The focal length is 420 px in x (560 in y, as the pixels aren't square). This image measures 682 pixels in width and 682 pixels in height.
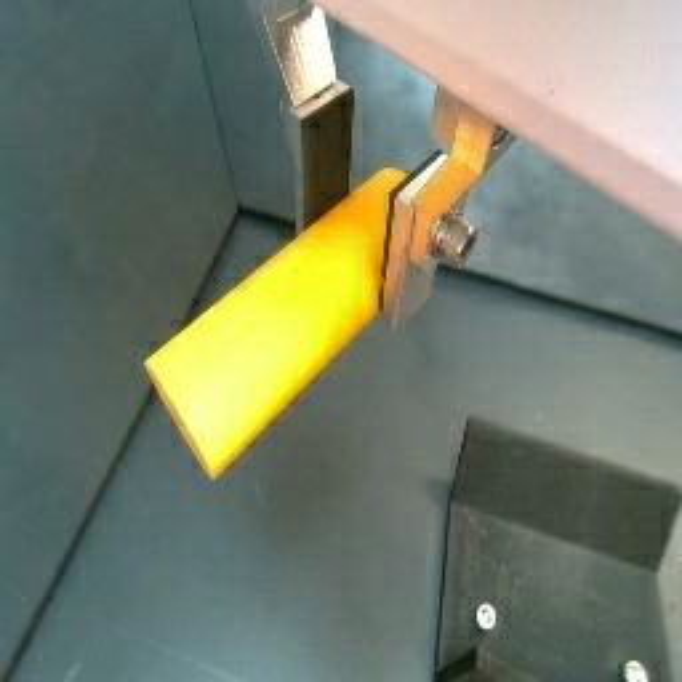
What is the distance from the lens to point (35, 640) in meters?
0.22

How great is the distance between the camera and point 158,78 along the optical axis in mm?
319

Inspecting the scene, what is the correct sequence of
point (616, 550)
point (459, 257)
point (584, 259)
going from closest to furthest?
point (459, 257) < point (616, 550) < point (584, 259)

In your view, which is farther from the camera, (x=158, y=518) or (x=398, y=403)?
(x=398, y=403)

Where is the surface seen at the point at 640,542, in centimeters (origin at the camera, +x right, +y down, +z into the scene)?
(17.5, 8.5, 23.5)

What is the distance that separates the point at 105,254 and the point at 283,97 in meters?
0.19

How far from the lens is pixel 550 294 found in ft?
1.08

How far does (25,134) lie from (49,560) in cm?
18.5

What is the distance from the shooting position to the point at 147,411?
0.28 m

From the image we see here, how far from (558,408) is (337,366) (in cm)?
15.8

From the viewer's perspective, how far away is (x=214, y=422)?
4.44 inches

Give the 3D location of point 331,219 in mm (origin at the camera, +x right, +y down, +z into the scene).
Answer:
(0, -33, 146)

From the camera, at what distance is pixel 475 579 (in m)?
0.23

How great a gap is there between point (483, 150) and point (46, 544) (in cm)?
25.8

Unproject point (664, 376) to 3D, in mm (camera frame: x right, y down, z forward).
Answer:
(247, 18, 308)

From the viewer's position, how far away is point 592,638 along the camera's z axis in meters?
0.22

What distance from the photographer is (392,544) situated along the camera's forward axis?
24.7cm

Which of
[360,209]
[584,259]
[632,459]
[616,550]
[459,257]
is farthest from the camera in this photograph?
[584,259]

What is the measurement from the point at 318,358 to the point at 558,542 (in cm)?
19.6

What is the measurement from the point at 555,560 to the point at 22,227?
33.9 centimetres

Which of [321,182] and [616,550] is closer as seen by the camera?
[321,182]

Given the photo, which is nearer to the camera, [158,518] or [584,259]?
[158,518]

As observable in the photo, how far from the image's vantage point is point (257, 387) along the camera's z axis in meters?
0.12
